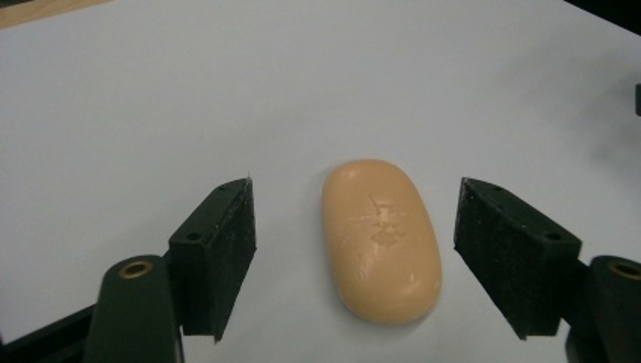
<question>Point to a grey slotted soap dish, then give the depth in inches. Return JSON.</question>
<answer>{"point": null, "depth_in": null}</answer>
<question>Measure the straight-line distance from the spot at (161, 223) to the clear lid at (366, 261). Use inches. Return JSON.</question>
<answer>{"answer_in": null}</answer>
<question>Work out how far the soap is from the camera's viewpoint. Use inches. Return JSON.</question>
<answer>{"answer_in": 6}</answer>
